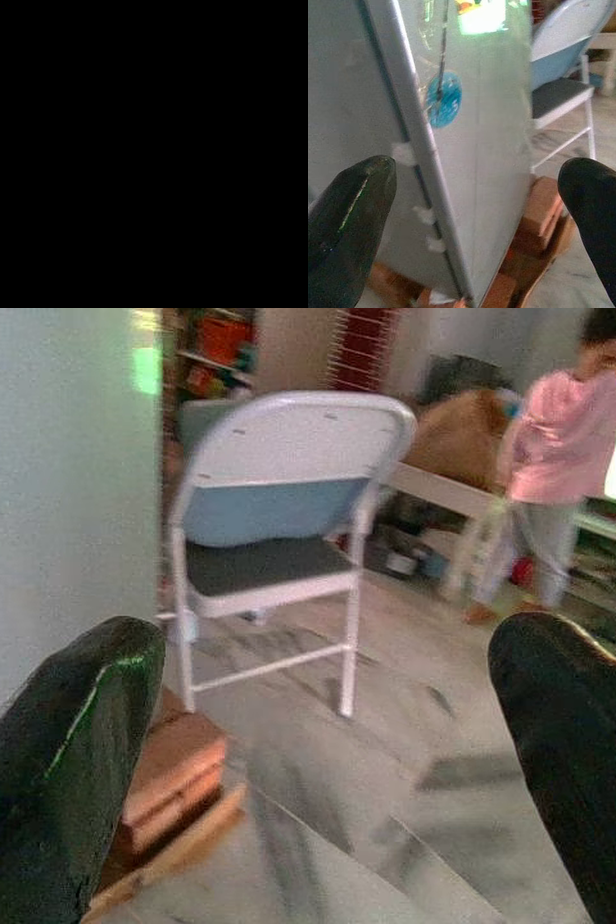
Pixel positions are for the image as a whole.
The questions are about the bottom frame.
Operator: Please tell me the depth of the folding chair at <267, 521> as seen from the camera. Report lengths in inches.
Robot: It's about 39.5 in away.
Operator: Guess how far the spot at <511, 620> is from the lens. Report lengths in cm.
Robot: 9.9 cm.
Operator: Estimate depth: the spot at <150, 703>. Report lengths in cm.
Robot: Depth: 9.5 cm.
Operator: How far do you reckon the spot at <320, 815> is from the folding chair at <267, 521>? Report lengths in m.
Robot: Around 0.578 m, point to point.
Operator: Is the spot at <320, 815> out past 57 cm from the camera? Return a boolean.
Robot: true
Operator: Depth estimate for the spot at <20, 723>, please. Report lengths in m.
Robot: The camera is 0.063 m from the spot at <20, 723>.
